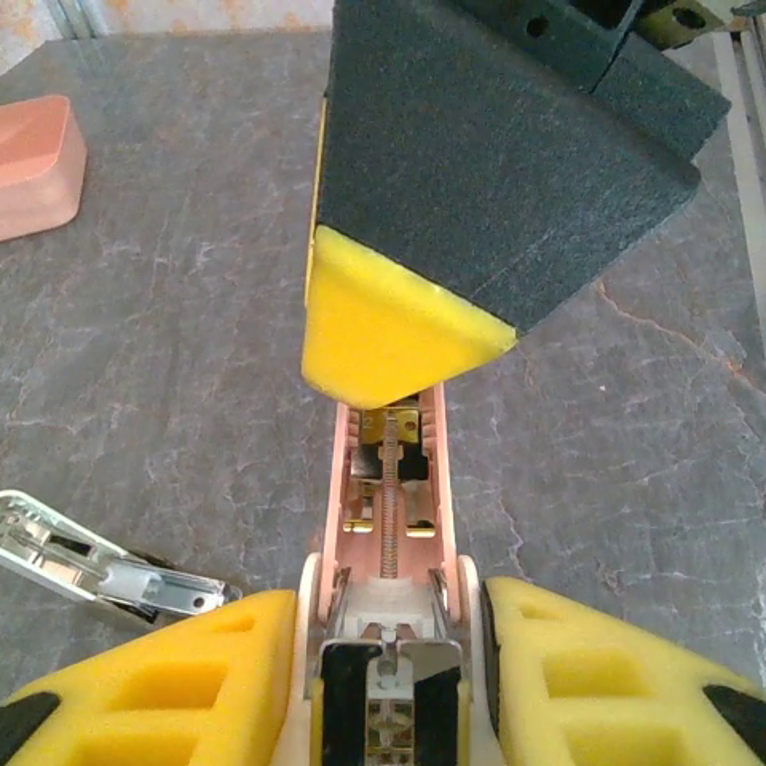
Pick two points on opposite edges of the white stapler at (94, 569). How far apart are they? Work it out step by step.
Actual size ≈ 2.4 cm
Opposite edges: (81, 600), (107, 541)
Size in the image = √((107 − 81)² + (600 − 541)²) = 64 px
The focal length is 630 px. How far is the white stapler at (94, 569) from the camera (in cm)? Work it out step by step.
Depth = focal length × actual size / size in the image = 630 × 2.4 / 64 = 23.6 cm
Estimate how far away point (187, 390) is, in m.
0.339
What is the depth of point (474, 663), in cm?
8.1
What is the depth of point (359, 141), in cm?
8.2
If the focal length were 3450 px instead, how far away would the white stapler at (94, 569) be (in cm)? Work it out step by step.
Depth = focal length × actual size / size in the image = 3450 × 2.4 / 64 = 129.4 cm
